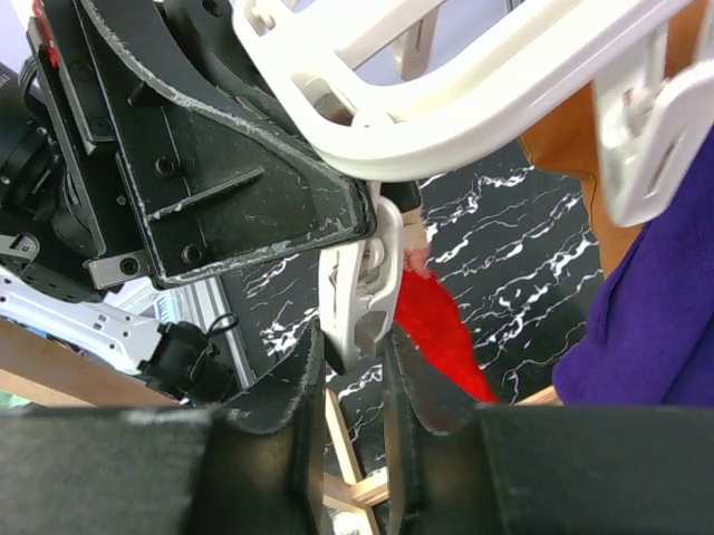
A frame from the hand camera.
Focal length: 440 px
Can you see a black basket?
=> no
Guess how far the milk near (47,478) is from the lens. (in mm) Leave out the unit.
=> no milk in this image
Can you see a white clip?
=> yes
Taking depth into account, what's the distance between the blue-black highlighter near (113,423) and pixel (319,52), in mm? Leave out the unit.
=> no blue-black highlighter in view
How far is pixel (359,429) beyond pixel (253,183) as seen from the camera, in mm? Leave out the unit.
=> 398
